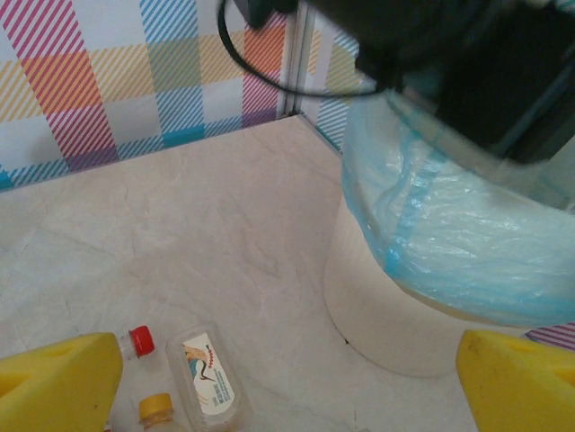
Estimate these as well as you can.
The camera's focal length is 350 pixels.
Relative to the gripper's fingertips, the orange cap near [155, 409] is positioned 12 centimetres to the left, 23 centimetres down and 15 centimetres forward.
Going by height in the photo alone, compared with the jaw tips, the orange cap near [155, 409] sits lower.
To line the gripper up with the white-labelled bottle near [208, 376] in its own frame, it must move 21 centimetres down.
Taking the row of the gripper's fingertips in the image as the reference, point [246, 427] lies below it.
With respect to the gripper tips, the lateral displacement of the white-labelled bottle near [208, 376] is 7 centimetres to the left.
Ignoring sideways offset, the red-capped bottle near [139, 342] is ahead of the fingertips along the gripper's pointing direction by 20 centimetres.
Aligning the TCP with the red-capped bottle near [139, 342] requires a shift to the left.
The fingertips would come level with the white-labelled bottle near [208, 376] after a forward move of 17 centimetres.
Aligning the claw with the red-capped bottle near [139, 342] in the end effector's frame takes 15 centimetres to the left and 21 centimetres down.
